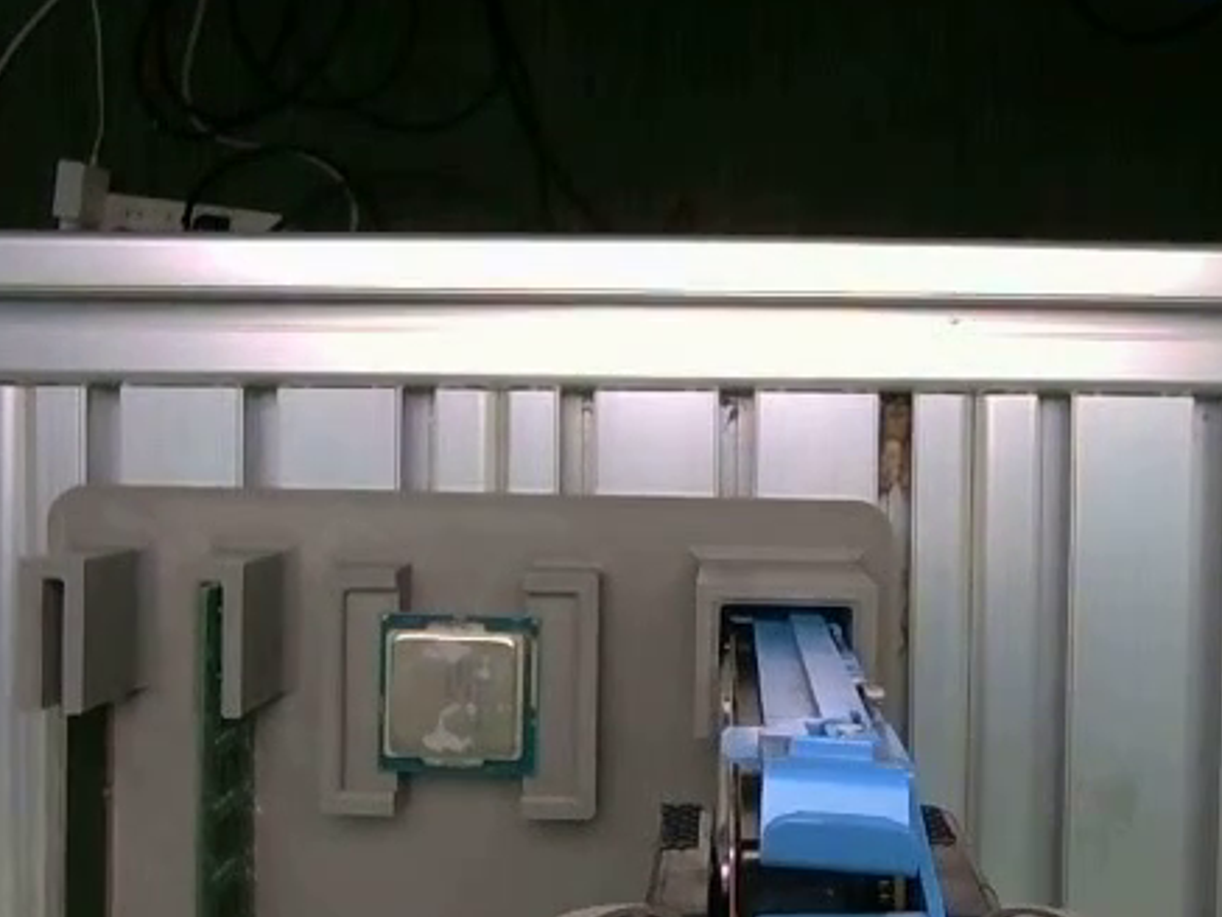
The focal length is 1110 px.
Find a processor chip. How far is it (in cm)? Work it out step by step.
Position in the image: (457, 675)
Opposite edges: (456, 769), (459, 618)
Span in the image = √((459 − 456)² + (769 − 618)²) = 151 px
Physical span ≈ 3.5 cm
Depth = focal length × physical span ÷ span in the image = 1110 × 3.5 ÷ 151 = 25.7 cm
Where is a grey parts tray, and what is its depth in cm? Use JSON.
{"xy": [350, 856], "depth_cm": 26.8}
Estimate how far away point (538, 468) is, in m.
0.276
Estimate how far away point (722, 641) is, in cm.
23.9
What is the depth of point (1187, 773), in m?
0.280
